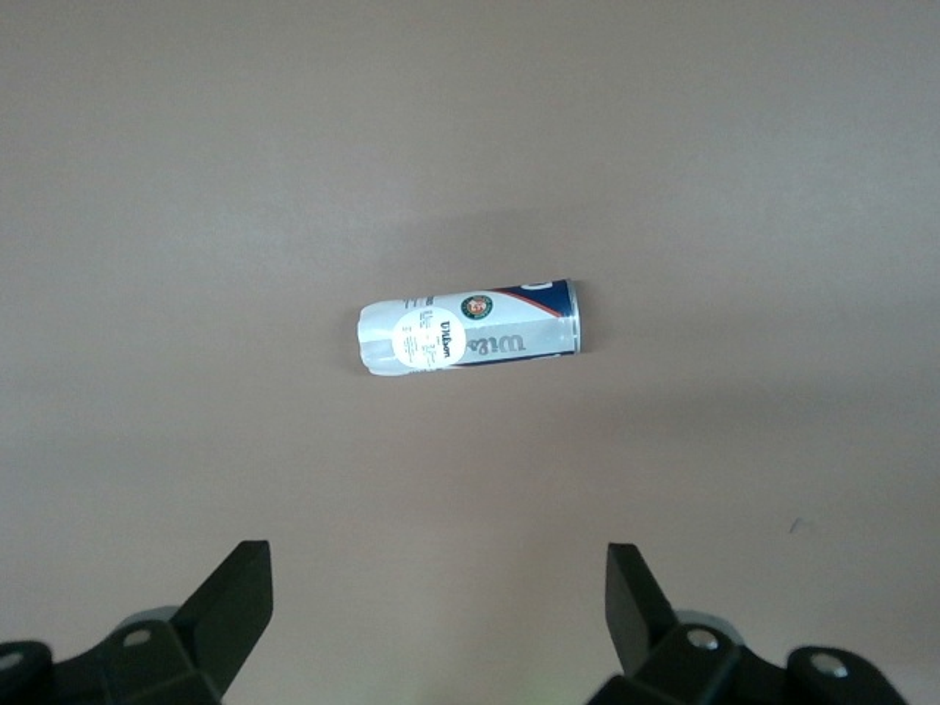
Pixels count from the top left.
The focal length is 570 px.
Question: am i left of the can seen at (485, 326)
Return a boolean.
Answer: True

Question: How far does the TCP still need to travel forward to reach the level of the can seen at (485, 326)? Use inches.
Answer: 14.8 in or so.

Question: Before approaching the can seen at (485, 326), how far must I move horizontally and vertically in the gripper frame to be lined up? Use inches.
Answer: It's 0.8 in to the right and 2.3 in up.

